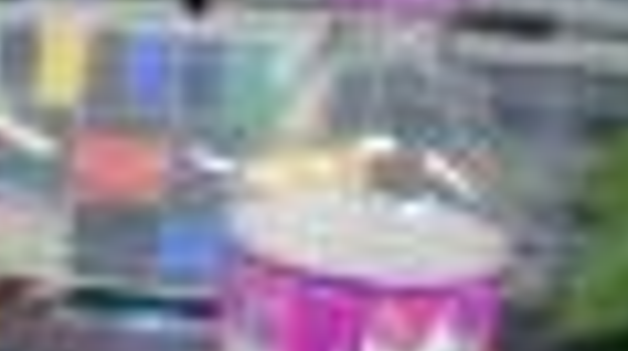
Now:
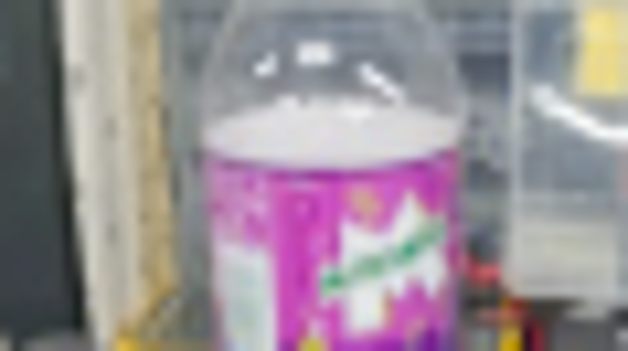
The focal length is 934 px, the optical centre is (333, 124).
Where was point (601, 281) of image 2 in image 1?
[48, 265]
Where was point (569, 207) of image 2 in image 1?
[24, 199]
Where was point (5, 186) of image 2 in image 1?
out of view
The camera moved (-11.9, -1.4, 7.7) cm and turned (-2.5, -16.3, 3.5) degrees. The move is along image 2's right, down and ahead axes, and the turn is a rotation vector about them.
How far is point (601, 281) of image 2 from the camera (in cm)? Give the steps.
Match in image 1: (48, 265)
Lens distortion: too large to triangulate
Estimated depth ≈ 37.9 cm
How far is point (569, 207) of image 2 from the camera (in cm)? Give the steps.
Match in image 1: (24, 199)
Lens distortion: too large to triangulate
Estimated depth ≈ 38.2 cm
